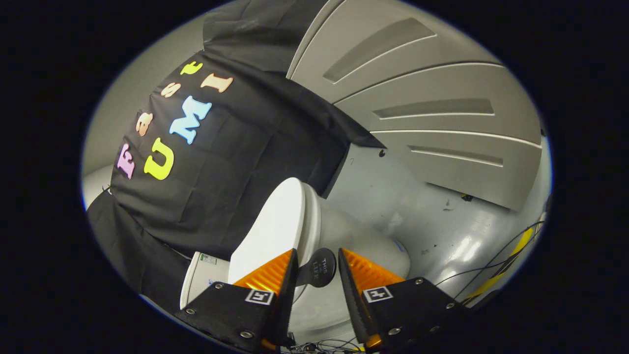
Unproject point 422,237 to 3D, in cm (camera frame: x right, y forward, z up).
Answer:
(35.8, 45.3, -21.6)

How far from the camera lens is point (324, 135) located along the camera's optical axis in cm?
118.3

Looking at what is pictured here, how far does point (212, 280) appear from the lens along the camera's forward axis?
1.098 ft

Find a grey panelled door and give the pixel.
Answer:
(442, 107)

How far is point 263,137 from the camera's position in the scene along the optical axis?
1025 mm

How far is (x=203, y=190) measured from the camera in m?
0.891

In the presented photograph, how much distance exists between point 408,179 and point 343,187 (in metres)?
0.487

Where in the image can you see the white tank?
[201, 275]

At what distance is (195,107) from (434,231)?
165.3 cm

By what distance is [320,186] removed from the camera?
3.895 ft

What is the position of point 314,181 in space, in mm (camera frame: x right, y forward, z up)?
(-46, 1167, 19)

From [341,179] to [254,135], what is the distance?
707 millimetres

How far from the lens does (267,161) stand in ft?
3.422

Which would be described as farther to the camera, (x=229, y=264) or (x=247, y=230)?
(x=247, y=230)

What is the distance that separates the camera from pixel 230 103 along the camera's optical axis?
2.996ft

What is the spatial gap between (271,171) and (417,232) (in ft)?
3.092

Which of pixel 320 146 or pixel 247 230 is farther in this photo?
pixel 320 146

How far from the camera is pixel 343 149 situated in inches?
49.04
